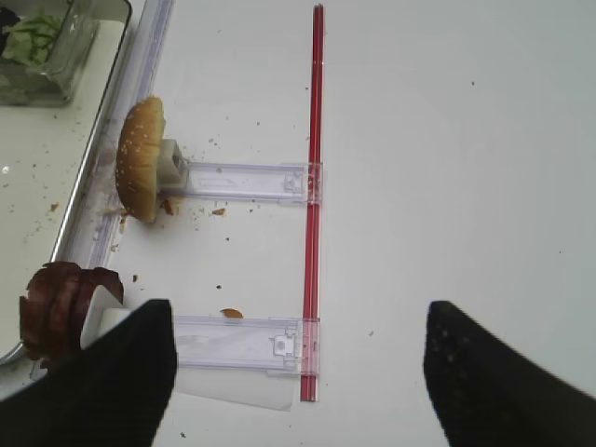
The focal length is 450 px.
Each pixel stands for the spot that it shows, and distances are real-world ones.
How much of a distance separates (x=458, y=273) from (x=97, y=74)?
1.233ft

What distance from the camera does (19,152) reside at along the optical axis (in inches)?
15.54

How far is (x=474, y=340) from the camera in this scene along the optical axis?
94 mm

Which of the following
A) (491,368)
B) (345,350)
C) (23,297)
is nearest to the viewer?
(491,368)

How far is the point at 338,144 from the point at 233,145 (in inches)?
3.73

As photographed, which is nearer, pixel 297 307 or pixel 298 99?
pixel 297 307

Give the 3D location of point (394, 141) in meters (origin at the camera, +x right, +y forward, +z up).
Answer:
(0.086, 0.415, 0.062)

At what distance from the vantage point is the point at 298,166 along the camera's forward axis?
39.8cm

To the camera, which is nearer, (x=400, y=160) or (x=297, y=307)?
(x=297, y=307)

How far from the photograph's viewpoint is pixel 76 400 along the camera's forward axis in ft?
0.24

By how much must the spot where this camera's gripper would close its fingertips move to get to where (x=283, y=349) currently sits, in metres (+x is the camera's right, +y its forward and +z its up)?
(-0.012, 0.202, -0.066)

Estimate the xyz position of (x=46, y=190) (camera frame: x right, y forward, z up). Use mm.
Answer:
(-209, 377, 16)

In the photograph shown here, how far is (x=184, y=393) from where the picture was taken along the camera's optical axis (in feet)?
1.00

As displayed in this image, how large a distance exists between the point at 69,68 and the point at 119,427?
1.354 feet

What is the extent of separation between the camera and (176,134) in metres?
0.41

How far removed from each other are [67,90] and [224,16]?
7.03 inches

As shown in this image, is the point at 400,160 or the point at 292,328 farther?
the point at 400,160

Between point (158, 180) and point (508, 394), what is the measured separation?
322 millimetres

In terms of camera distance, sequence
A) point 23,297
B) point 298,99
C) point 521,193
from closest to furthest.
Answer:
point 23,297 → point 521,193 → point 298,99

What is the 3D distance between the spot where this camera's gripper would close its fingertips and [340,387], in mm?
212

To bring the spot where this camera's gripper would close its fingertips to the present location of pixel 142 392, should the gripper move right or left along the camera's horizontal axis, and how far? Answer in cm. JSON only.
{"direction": "left", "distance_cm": 3.4}

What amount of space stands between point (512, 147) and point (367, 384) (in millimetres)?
250

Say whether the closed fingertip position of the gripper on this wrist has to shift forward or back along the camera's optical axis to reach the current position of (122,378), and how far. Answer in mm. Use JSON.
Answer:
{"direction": "back", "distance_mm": 31}

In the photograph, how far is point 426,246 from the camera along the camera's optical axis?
0.36 metres

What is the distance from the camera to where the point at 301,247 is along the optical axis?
361 millimetres

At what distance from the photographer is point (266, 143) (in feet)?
1.34

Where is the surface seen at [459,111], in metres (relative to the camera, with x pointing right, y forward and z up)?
(0.151, 0.434, 0.093)
